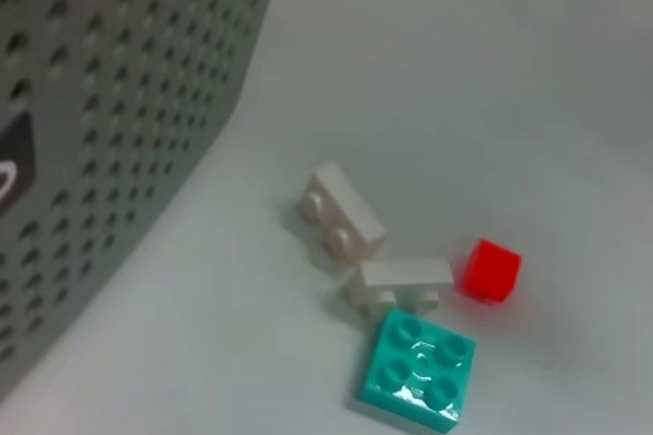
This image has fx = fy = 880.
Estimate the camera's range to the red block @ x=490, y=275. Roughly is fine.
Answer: 30 centimeters
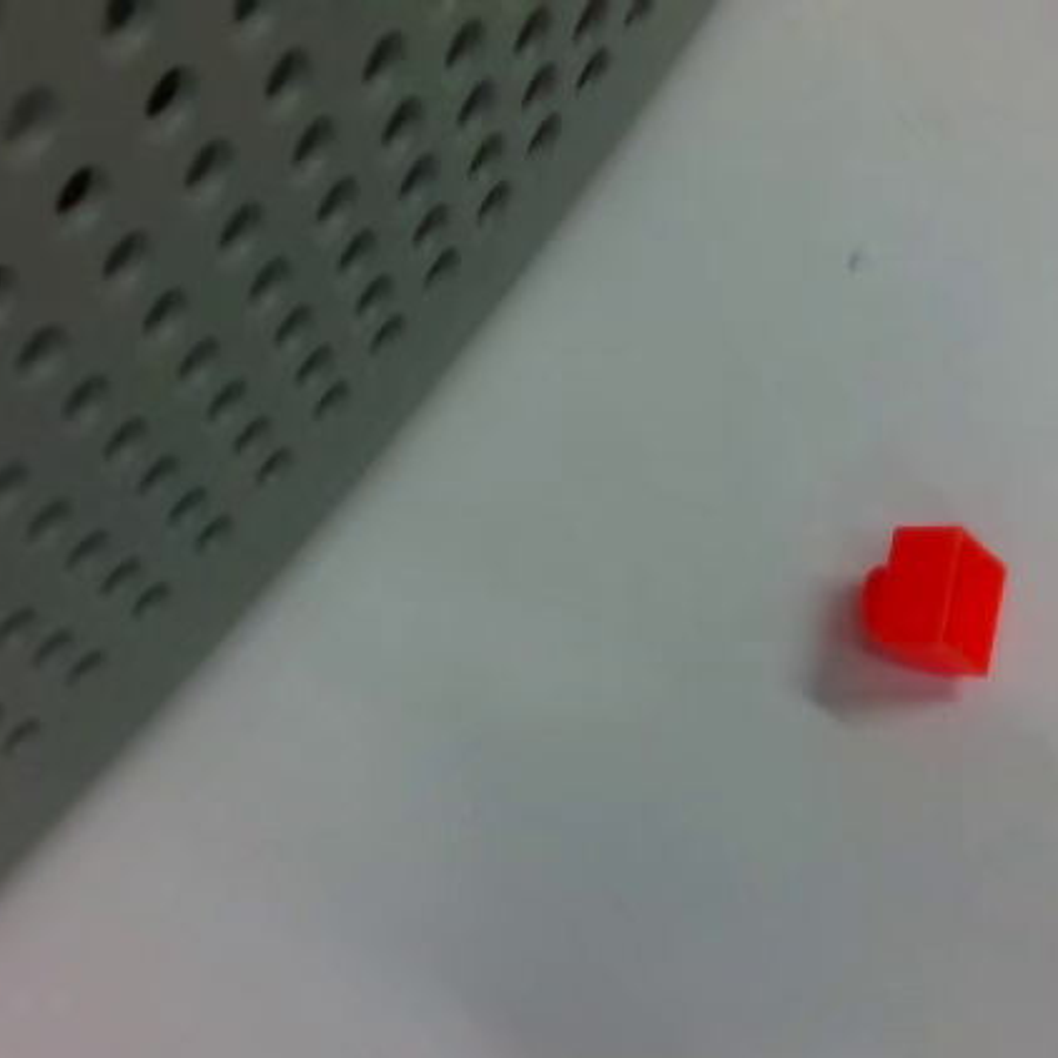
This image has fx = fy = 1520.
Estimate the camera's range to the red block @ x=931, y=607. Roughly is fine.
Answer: 19 centimeters
